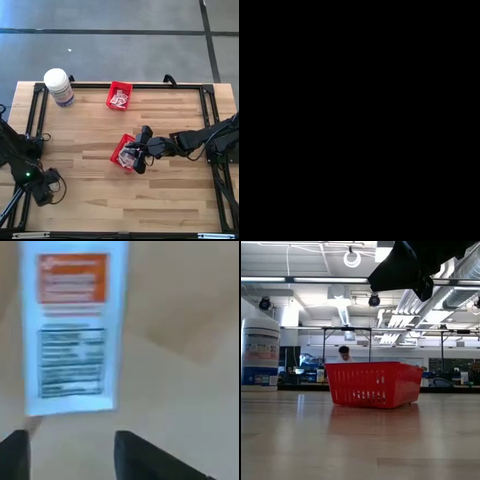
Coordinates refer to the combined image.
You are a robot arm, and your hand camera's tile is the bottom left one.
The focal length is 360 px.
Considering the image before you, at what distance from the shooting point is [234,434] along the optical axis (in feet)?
0.47

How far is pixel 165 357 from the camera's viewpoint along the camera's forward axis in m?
0.13

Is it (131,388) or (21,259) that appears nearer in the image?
(21,259)

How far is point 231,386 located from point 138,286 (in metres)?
0.05

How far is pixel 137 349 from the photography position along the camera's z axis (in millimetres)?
122

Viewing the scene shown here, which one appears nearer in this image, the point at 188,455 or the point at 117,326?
the point at 117,326

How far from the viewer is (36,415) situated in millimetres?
122

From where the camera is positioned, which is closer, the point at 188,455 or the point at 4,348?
the point at 4,348

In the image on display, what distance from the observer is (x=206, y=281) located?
0.12m

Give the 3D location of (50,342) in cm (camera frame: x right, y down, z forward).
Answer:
(-2.2, -0.6, 11.4)

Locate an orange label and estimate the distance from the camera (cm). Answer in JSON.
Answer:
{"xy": [73, 280], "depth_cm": 10.9}

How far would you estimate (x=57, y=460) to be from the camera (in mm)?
131

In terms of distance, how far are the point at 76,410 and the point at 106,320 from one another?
33 mm

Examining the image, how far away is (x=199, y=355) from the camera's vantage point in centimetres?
12.8

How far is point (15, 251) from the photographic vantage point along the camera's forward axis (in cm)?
10.2

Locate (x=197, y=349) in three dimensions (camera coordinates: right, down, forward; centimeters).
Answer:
(2.5, -0.3, 12.7)

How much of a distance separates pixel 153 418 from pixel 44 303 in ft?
0.19

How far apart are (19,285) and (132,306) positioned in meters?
0.04
